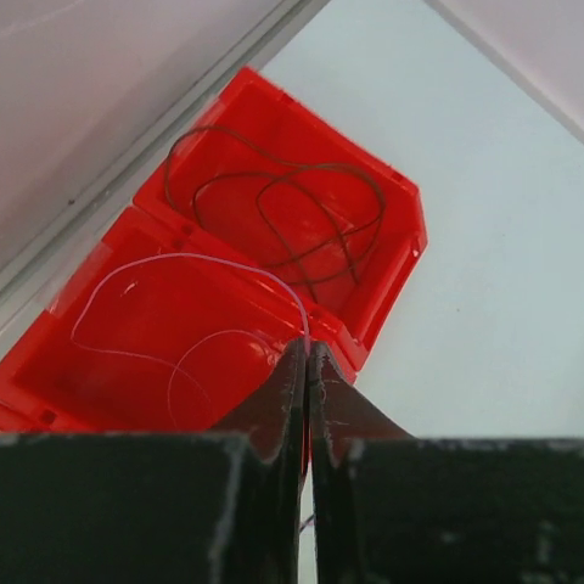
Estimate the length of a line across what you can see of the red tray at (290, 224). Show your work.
Physical size ≈ 17.7 cm
Edges: (194, 134), (400, 288)
Size in pixels = √((400 − 194)² + (288 − 134)²) = 257 px
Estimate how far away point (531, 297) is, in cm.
42.7
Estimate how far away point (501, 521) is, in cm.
3.1
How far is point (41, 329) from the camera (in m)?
0.240
